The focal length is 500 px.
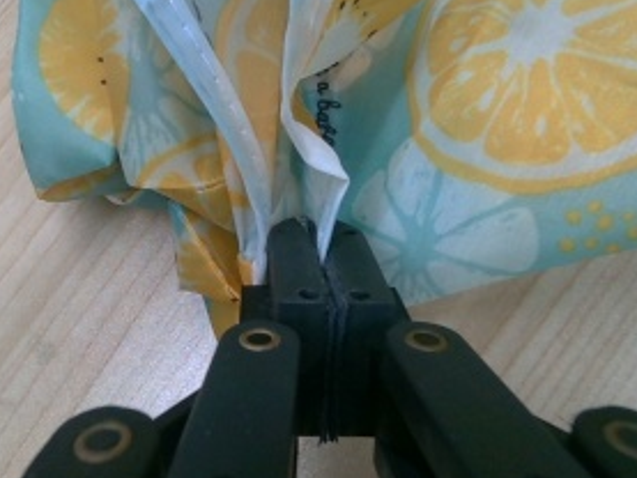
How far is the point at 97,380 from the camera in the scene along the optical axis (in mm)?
114

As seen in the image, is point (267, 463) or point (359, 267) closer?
point (267, 463)

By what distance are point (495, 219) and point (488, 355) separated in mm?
29

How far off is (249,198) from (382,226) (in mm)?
26

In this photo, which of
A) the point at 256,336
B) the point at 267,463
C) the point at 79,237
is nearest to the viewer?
the point at 267,463

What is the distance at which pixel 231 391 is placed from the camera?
60 millimetres

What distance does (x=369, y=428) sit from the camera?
82 mm

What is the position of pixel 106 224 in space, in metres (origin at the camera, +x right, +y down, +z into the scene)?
(-0.054, -0.004, 0.122)

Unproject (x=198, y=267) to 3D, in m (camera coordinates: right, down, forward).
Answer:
(-0.023, 0.006, 0.094)

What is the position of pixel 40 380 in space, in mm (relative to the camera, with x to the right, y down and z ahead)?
(-68, 35, 116)

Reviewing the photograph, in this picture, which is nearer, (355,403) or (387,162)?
(355,403)

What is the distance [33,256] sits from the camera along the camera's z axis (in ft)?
0.401

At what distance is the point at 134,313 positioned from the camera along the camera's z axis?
117mm

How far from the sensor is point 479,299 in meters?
0.113

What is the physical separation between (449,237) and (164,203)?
2.66 inches

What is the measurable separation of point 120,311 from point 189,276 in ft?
0.105

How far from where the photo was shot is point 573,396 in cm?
10.9

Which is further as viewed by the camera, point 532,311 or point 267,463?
point 532,311

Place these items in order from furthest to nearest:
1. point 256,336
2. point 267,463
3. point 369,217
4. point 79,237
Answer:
point 79,237 > point 369,217 > point 256,336 > point 267,463

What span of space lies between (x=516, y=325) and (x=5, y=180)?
133 millimetres

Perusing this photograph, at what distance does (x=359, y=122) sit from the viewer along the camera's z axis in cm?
11.4

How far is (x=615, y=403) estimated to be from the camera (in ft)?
0.357
